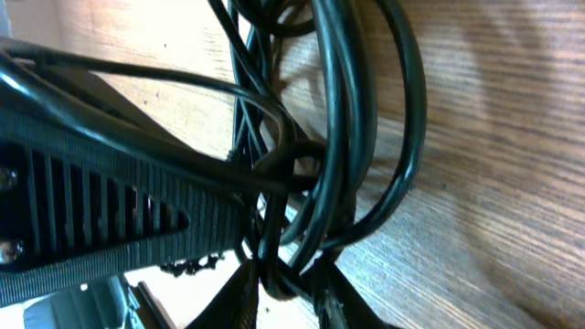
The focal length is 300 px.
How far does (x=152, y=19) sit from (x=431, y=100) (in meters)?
0.28

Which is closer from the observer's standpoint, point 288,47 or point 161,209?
point 161,209

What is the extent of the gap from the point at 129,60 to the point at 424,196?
35.4 cm

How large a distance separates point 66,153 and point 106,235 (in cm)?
2.4

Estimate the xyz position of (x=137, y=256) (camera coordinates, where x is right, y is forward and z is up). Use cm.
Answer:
(-4.3, 8.2, -2.6)

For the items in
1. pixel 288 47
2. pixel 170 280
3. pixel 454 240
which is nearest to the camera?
pixel 454 240

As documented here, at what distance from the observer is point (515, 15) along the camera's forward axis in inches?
3.66

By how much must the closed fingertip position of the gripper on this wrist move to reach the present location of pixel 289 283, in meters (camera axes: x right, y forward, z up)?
(0.000, 0.004, -0.006)

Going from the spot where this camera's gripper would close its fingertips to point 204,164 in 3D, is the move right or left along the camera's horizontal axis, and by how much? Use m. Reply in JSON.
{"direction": "left", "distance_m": 0.023}

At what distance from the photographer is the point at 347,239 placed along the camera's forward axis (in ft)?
0.34

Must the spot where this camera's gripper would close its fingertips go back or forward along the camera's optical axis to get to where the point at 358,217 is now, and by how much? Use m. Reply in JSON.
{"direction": "forward", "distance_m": 0.053}

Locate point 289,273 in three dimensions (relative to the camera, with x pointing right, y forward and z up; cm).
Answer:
(0.0, 9.8, -3.7)

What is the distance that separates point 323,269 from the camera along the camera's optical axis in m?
0.08

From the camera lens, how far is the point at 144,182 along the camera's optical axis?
0.07 meters

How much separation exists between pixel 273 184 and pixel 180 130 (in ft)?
0.70

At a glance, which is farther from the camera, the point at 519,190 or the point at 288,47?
the point at 288,47

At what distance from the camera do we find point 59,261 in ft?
0.26

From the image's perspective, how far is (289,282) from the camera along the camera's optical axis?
9.9cm

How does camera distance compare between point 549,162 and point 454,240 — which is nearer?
point 549,162

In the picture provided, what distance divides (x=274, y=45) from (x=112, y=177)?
126 millimetres

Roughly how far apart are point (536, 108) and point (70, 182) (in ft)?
0.45

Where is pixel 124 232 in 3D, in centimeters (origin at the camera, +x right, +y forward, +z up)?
(-4.5, 8.0, -1.9)

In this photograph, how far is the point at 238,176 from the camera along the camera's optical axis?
84 millimetres

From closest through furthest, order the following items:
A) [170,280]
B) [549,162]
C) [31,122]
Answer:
1. [31,122]
2. [549,162]
3. [170,280]

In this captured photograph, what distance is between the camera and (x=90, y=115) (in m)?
0.07

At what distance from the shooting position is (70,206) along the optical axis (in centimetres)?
7.7

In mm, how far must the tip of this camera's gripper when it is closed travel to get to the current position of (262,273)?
9
